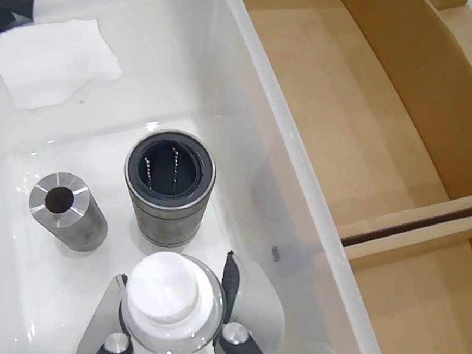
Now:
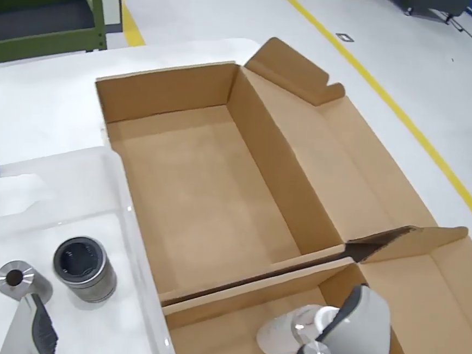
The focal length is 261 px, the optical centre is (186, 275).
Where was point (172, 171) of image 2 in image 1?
hidden
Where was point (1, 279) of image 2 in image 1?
[39, 201]
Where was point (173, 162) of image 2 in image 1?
[270, 51]
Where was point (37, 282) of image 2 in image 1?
[93, 212]
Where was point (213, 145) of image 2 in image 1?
[322, 33]
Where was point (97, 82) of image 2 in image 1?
out of view
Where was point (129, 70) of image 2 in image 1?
out of view
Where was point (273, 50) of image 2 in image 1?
out of view
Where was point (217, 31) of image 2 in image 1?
out of view
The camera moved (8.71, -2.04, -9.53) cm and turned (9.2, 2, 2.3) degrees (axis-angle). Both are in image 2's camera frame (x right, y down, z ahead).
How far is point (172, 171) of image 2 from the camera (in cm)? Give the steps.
Match in image 1: hidden, so can't triangulate
Estimated depth ≈ 37.7 cm
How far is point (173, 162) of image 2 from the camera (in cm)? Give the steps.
Match in image 1: (270, 51)
Lens distortion: too large to triangulate
Estimated depth ≈ 38.3 cm
